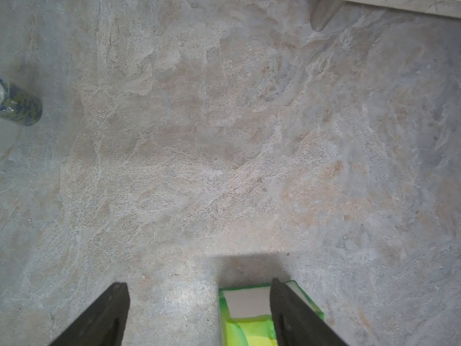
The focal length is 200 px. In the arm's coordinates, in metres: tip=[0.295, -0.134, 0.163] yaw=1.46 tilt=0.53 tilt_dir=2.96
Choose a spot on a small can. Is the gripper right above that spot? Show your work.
Small can: pixel (6, 100)
Going straight down, the gripper lands at: (196, 226)
Gap right in the image ≈ -0.198 m
Gap up in the image ≈ 0.131 m
Image right, in the arm's axes = (cos(yaw), sin(yaw)) = (cos(1.46), sin(1.46)) = (0.111, 0.994)
Image up, in the arm's axes = (-sin(yaw), cos(yaw)) = (-0.994, 0.111)
Move = gap right * image right + gap up * image up = -0.198 * (0.111, 0.994) + 0.131 * (-0.994, 0.111) = (-0.152, -0.182) m
Goal = tip + move = (0.295, -0.134) + (-0.152, -0.182) = (0.143, -0.316) m
Length of the move = sqrt((-0.152)^2 + (-0.182)^2) = 0.237 m
Lined up (within 0.02 m)? 0.237 >= 0.02, so no
